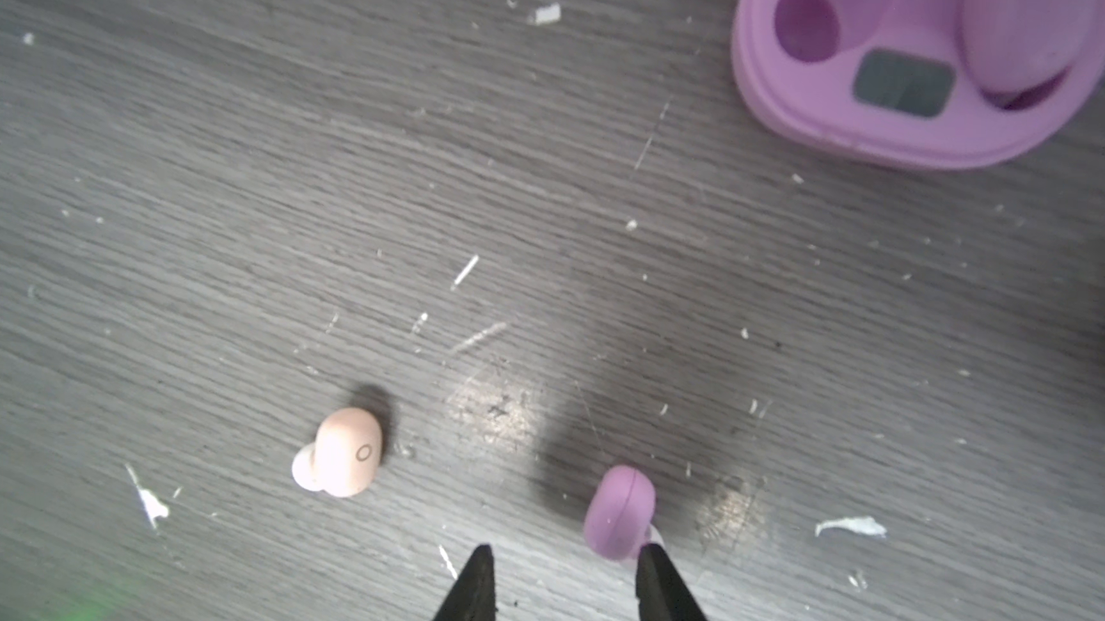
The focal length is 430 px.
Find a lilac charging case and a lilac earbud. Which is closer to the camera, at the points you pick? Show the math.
Lilac charging case: at (872, 43), depth ≈ 7.3 cm
Lilac earbud: at (620, 510), depth ≈ 9.8 cm
Depths: 7.3 < 9.8
Closer to the camera: lilac charging case
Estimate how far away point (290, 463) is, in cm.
12.7
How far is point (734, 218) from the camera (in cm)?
9.8
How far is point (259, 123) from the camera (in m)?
0.110
